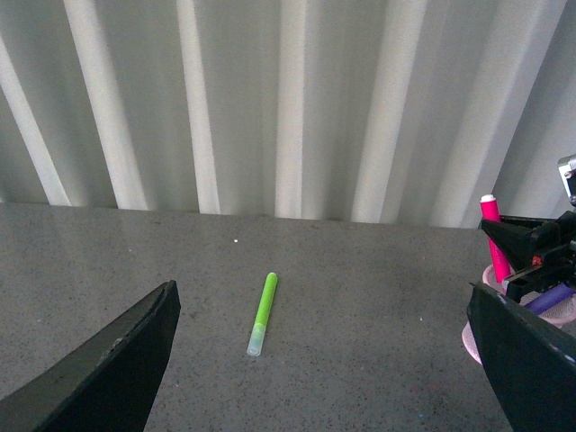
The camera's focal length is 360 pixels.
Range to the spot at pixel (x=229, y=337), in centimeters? About 43.2cm from the camera.
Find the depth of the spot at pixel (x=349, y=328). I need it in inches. It's 17.8in away.
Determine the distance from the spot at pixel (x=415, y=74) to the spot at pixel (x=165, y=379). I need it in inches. Approximately 20.4in.
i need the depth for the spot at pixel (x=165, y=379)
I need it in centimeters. It's about 38.1cm away.
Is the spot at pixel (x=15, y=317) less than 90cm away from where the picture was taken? Yes
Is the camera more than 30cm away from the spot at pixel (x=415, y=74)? Yes
